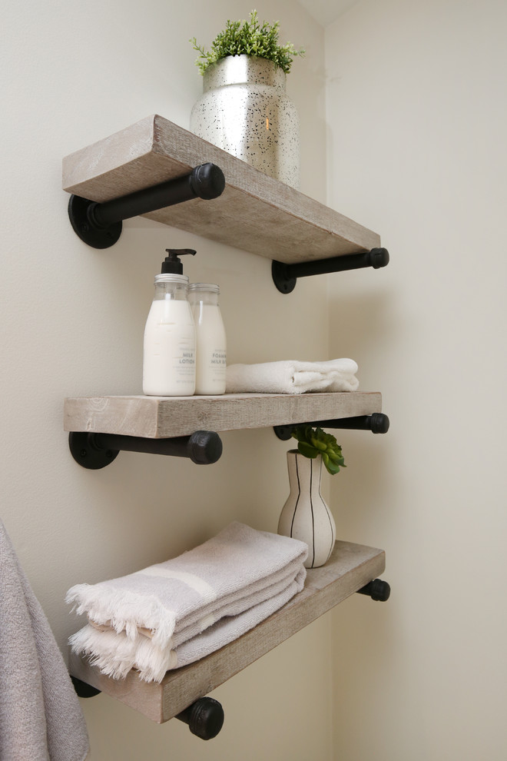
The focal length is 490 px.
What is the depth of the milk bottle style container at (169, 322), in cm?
57.7
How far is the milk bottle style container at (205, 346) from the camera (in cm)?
64.2
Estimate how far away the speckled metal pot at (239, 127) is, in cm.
73.8
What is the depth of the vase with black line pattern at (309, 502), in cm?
86.4
